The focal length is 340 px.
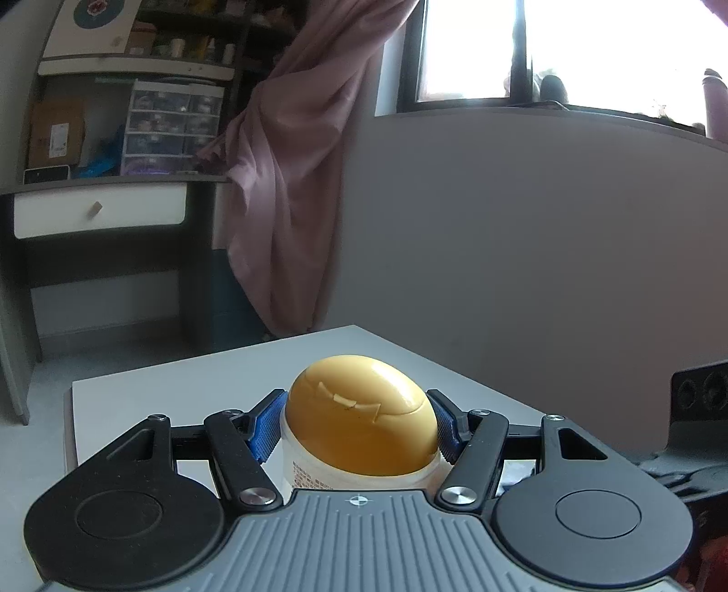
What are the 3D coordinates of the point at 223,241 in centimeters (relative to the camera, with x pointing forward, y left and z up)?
(101.0, 44.2, 23.9)

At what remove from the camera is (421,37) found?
2.912 ft

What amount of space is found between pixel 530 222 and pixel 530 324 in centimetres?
23.6

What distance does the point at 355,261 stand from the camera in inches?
44.15

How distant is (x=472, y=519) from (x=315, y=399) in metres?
0.070

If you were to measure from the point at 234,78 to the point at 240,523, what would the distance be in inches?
60.91

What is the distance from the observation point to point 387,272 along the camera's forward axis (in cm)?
102.4

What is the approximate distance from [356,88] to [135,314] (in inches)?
52.80

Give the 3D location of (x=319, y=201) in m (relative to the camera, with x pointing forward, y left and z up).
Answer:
(1.123, 0.144, 0.394)

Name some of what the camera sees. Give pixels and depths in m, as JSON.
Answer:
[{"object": "domed yellow lid", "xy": [361, 417], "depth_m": 0.107}, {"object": "white table", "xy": [205, 378], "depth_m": 0.326}, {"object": "white drawer", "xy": [97, 212], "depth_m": 0.706}, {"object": "pink curtain", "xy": [295, 182], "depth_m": 1.069}]

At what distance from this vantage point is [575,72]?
581 millimetres

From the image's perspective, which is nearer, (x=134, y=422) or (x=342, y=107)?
(x=134, y=422)

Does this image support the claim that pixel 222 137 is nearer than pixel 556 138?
No

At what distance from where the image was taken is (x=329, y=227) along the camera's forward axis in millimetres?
1145

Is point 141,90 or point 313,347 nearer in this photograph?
point 313,347

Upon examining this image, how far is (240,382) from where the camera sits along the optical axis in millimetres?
330

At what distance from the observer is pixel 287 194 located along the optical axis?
1.066 m

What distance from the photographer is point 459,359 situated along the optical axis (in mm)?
882
